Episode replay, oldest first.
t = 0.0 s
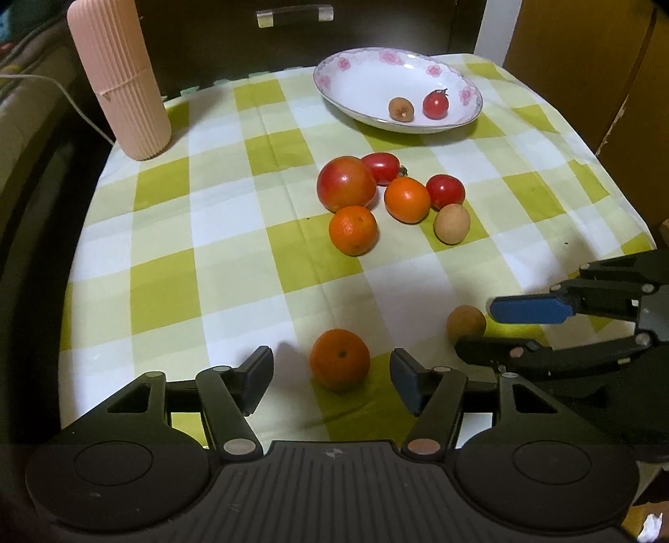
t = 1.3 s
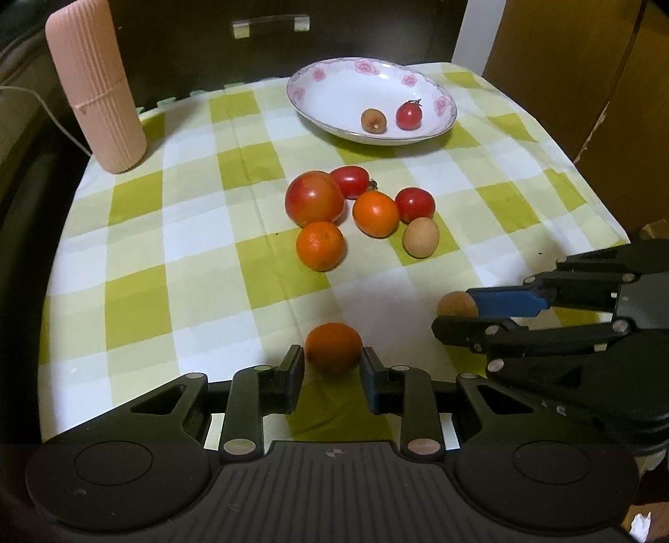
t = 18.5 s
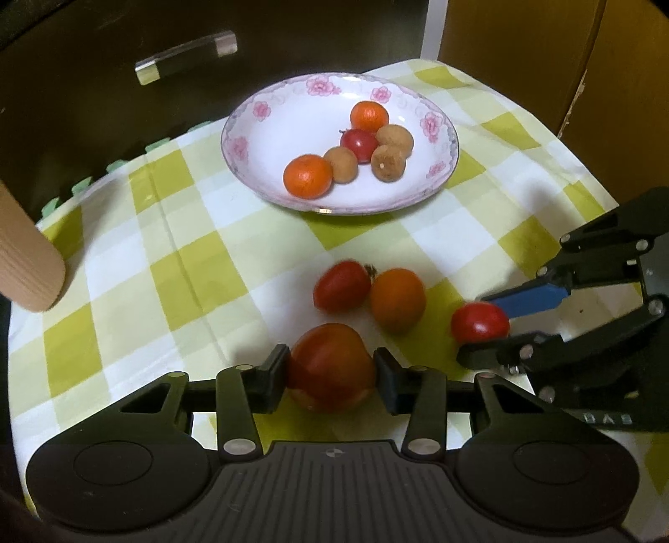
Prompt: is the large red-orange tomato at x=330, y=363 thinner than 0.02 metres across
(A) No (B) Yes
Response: A

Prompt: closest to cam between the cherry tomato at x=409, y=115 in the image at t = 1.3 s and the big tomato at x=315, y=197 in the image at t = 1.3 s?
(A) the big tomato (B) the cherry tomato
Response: A

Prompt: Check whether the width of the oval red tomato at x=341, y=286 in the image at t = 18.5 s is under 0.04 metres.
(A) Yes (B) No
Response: A

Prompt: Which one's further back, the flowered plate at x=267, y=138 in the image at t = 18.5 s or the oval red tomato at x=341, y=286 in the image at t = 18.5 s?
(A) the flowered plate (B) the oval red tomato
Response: A

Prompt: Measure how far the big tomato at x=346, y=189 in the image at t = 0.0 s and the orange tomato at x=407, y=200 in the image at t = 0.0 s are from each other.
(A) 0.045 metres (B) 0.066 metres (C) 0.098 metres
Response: A

